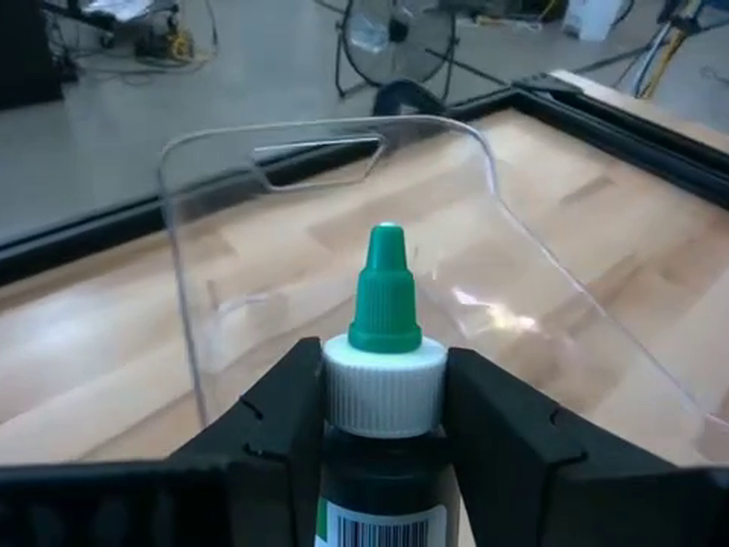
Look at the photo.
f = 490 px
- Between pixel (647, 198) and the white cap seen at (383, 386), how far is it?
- I get 17.8 inches.
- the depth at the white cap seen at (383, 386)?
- It's roughly 3.7 inches from the lens.
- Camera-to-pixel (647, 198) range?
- It's roughly 18.0 inches from the lens.
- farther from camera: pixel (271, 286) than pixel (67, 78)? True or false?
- False
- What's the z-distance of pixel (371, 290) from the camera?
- Somewhere near 3.9 inches.
